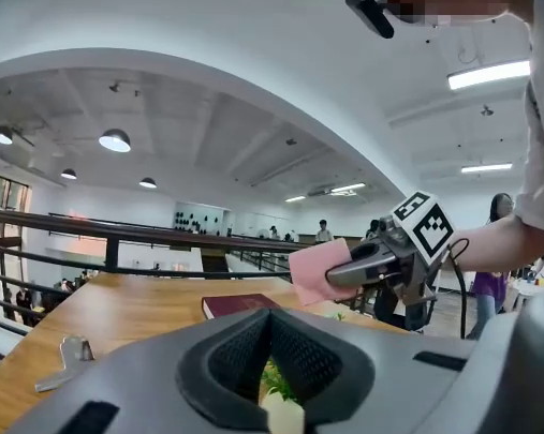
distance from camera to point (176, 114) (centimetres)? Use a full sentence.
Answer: In camera coordinates, point (176, 114) has a depth of 311.5 cm.
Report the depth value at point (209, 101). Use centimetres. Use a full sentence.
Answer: The distance between the lens and point (209, 101) is 283.9 cm.
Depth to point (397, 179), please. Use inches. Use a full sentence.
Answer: Point (397, 179) has a depth from the camera of 98.0 in.
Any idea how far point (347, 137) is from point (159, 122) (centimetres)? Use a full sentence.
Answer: The distance of point (347, 137) from point (159, 122) is about 429.2 cm.
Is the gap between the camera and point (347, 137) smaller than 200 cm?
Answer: yes
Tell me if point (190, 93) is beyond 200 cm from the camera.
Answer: yes
